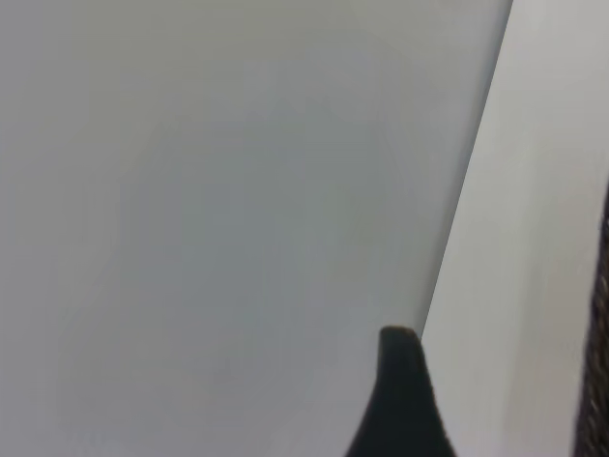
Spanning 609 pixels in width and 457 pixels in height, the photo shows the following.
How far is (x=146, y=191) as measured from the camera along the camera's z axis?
384mm

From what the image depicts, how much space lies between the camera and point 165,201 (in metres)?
0.391

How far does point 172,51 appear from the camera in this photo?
1.246 ft

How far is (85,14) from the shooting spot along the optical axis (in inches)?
14.03

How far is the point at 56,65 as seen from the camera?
35.3cm

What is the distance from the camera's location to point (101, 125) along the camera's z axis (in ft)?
1.207

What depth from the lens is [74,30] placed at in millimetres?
355

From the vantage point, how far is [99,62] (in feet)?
1.188

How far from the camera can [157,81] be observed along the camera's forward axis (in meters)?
0.378
